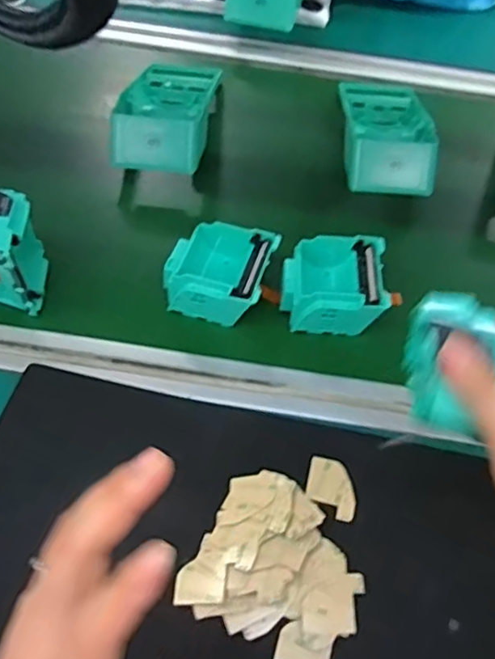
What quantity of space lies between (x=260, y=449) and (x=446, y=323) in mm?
167

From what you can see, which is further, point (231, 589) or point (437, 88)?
point (437, 88)

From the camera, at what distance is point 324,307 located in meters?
0.457

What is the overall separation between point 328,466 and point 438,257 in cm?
24.3

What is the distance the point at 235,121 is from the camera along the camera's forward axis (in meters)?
0.638

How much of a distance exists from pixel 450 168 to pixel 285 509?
385 mm

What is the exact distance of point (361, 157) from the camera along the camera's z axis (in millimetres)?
541

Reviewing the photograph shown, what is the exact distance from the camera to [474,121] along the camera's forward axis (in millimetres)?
632

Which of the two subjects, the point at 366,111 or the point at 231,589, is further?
the point at 366,111

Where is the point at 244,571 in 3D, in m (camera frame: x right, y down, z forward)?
(-0.001, 0.142, 0.355)

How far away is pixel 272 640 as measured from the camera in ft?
1.122

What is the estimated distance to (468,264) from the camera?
536 millimetres

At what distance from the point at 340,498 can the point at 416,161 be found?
0.317m

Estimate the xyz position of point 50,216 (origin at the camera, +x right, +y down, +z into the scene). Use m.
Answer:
(-0.171, -0.099, 0.548)

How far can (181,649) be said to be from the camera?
1.115 ft

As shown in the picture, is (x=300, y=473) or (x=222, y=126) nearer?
(x=300, y=473)

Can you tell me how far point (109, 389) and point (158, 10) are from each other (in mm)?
514

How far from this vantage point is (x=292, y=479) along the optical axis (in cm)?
39.0

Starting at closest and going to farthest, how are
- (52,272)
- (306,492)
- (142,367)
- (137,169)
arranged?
(306,492), (142,367), (52,272), (137,169)

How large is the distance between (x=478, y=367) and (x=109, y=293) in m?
0.328

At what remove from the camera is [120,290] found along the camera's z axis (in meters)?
0.514

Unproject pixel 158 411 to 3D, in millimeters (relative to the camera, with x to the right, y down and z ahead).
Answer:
(-60, 57, 421)

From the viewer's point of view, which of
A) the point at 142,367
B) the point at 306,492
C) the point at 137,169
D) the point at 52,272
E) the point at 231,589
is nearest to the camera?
the point at 231,589
